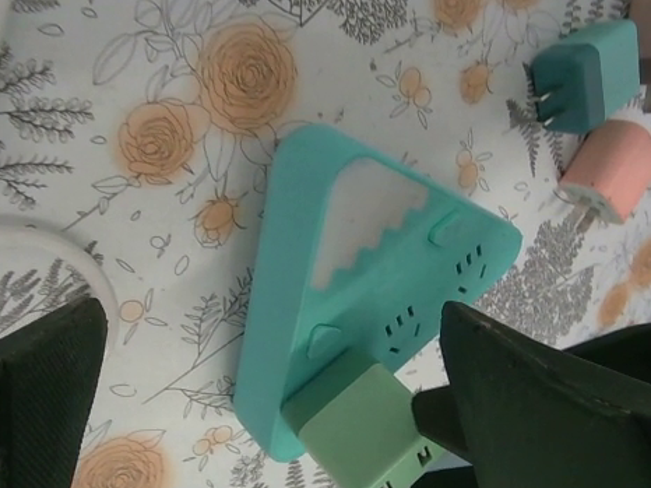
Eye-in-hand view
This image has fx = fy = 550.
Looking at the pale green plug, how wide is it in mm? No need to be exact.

49 mm

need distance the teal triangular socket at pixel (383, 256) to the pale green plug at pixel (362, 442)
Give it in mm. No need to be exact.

66 mm

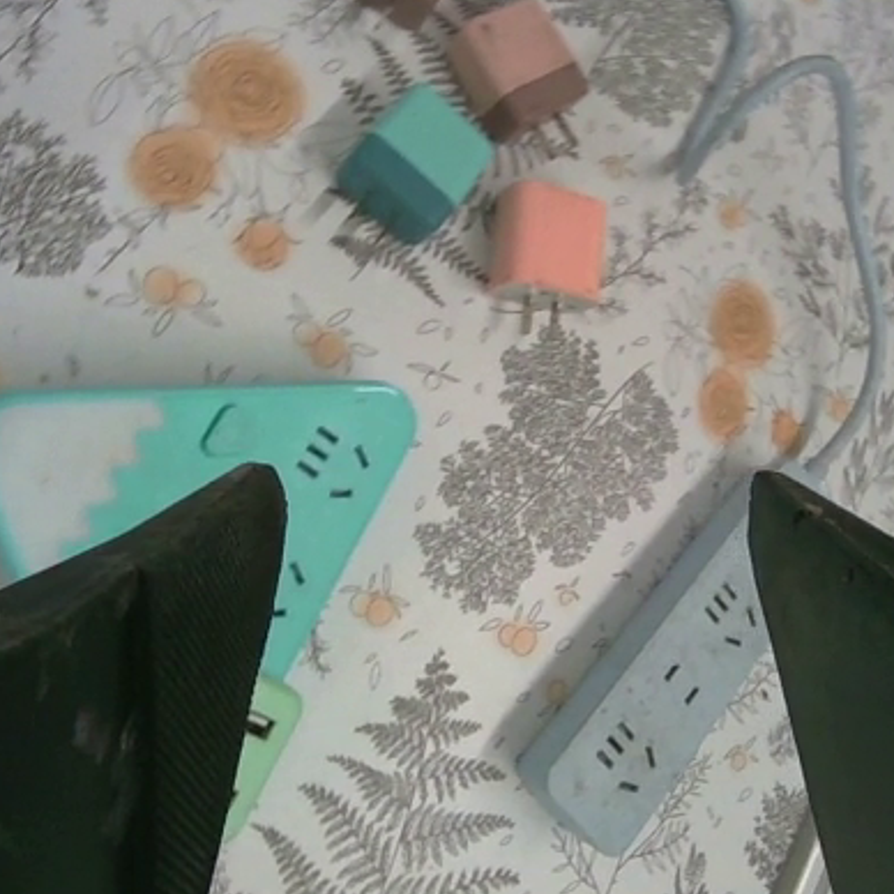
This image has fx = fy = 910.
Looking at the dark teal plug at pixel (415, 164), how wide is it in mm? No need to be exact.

52 mm

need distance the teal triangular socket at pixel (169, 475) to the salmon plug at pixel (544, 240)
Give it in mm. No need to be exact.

163 mm

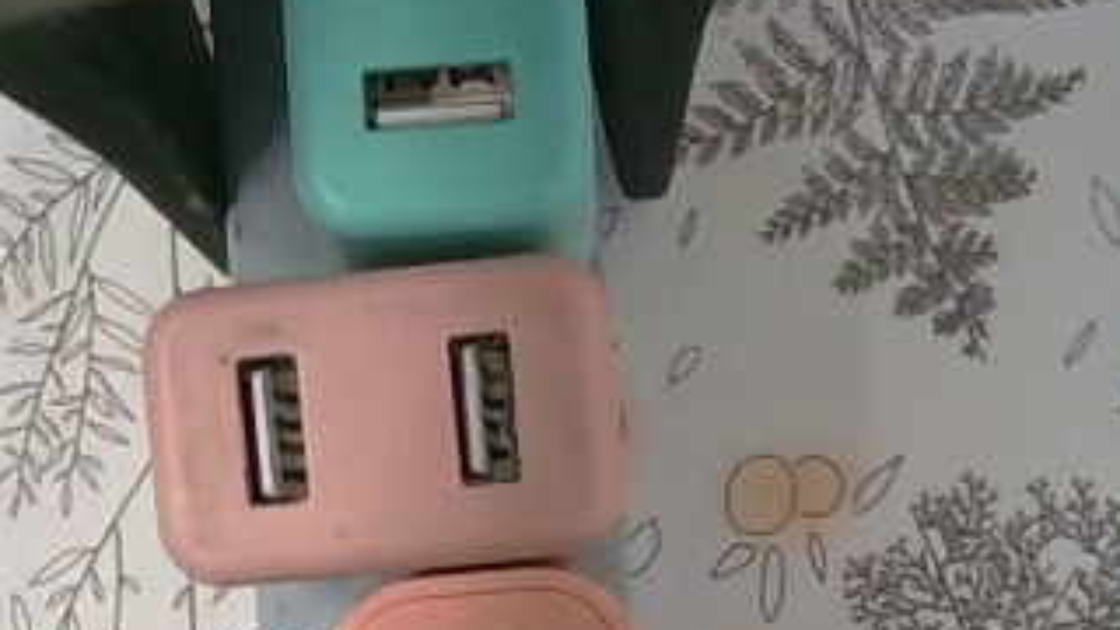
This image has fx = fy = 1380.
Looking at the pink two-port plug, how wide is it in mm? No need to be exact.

25 mm

